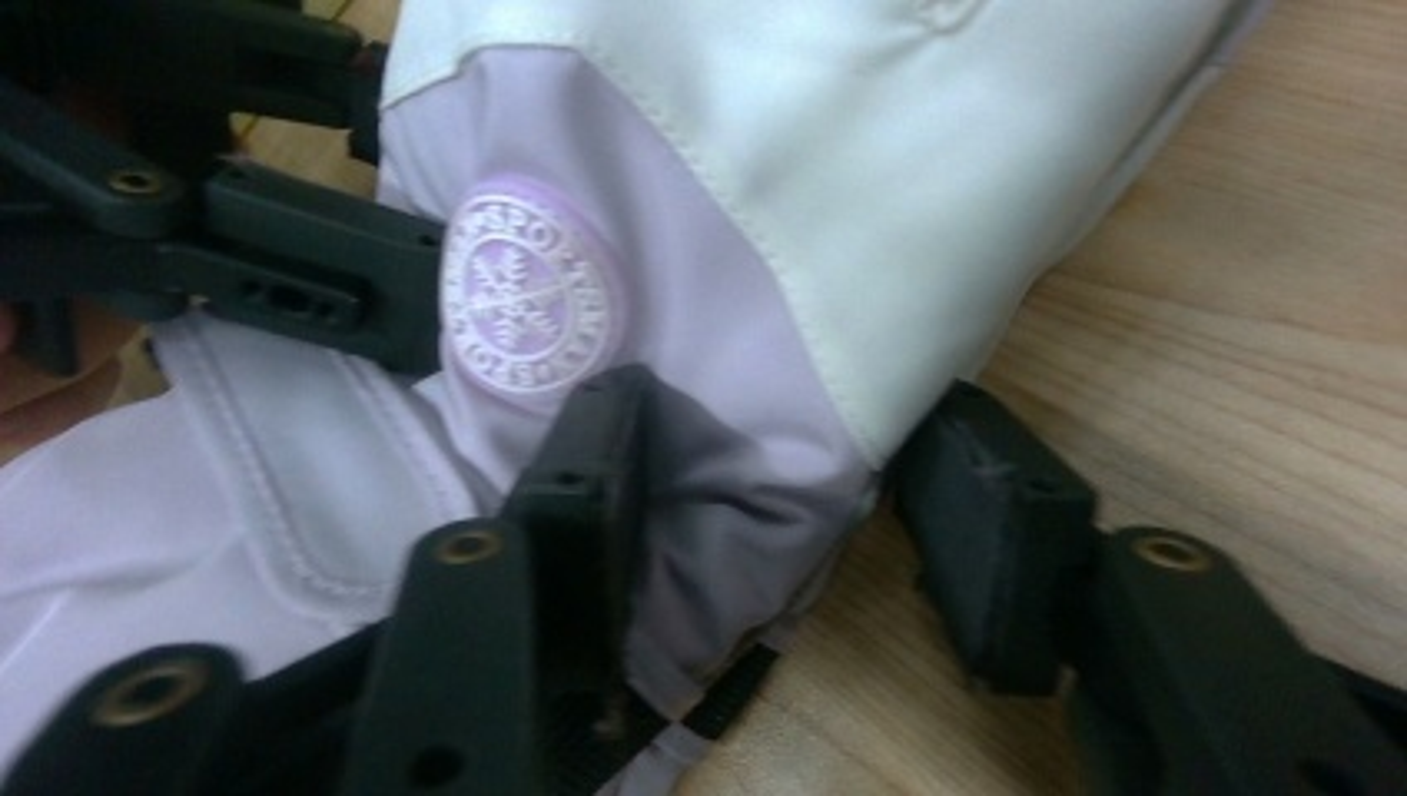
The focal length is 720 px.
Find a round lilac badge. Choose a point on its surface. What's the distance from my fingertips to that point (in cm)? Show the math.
Where the fingertips would meet: pixel (758, 452), depth ≈ 11.2 cm
Round lilac badge: pixel (529, 296), depth ≈ 9.1 cm
Forward = object depth − fingertip depth = 9.1 − 11.2 = -2.1 cm
Right of the fingertips ≈ -3.1 cm
Down from the fingertips ≈ -2.1 cm
Distance = √(forward² + right² + down²) = √((-2.1)² + (-3.1)² + (-2.1)²) = 4.3 cm
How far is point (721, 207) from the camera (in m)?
0.08
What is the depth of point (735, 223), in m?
0.08
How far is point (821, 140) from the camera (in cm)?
7.7
